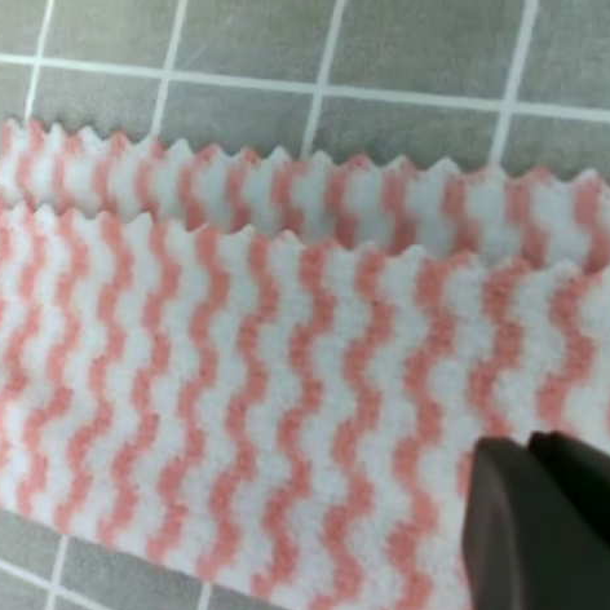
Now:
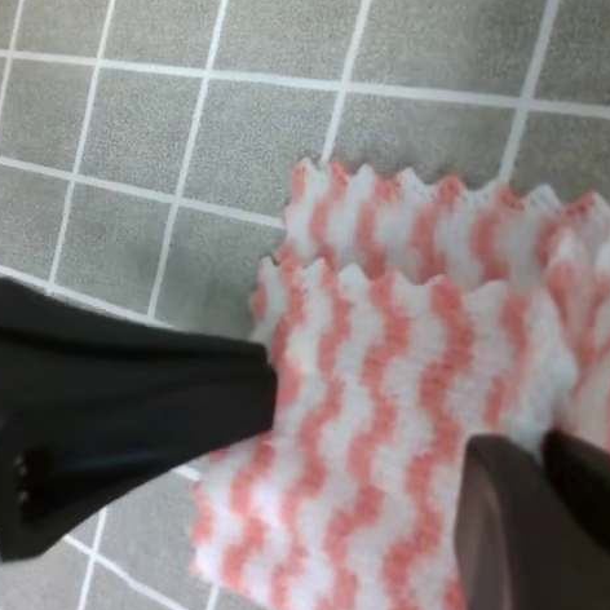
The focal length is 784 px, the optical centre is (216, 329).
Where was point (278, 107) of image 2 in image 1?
out of view
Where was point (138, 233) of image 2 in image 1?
out of view
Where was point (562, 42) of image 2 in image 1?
[191, 24]
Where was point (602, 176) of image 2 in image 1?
[219, 127]
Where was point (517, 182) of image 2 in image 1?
[164, 135]
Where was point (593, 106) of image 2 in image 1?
[212, 74]
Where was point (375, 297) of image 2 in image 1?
[65, 233]
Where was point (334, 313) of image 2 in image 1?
[33, 247]
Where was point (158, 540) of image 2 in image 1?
out of view
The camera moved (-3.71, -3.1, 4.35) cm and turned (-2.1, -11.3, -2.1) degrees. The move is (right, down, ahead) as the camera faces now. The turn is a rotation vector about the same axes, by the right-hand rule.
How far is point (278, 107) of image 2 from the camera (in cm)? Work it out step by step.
In image 1: out of view, so can't triangulate
Depth by eye ≈ 22.1 cm
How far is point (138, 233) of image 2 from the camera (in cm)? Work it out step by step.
In image 1: out of view, so can't triangulate
Depth by eye ≈ 25.0 cm
